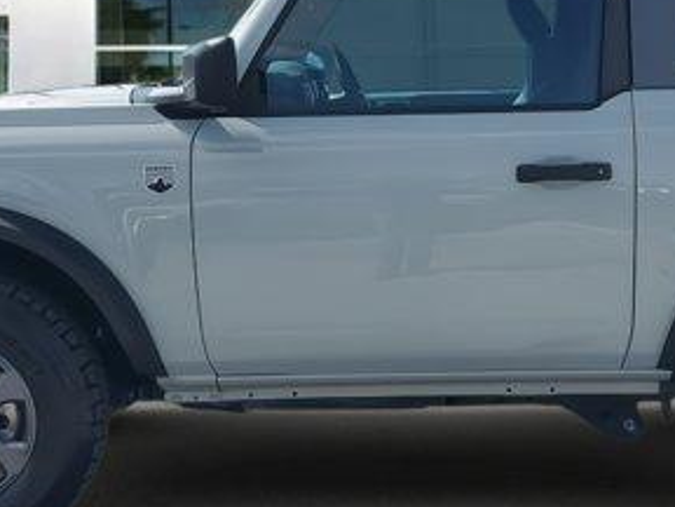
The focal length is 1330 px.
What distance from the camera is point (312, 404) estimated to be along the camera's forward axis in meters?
4.23

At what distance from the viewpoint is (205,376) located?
423 centimetres

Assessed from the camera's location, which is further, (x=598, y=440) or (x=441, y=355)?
(x=598, y=440)

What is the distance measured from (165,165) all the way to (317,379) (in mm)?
811

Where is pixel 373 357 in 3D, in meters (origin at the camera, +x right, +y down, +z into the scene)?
(0.11, 0.32, 4.14)

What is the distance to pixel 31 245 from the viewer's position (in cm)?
412

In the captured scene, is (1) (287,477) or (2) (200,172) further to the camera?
(1) (287,477)

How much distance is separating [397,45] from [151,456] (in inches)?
82.7

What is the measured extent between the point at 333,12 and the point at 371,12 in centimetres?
12

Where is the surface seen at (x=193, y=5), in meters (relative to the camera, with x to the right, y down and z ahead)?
(-2.65, -4.54, 24.32)

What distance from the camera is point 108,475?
5144 millimetres

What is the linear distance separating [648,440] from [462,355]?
5.52 feet

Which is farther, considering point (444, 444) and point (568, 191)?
point (444, 444)

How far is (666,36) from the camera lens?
4.07m

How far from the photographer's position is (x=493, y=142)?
4.01 m

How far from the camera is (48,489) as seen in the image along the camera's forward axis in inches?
164

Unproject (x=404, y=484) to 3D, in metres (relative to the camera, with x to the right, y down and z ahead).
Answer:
(0.25, 0.84, 4.90)

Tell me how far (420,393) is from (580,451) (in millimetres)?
1381

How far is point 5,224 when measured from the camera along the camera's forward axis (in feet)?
13.6

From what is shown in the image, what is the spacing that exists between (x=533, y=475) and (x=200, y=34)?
794 inches

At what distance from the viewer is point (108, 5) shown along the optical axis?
24.3 m
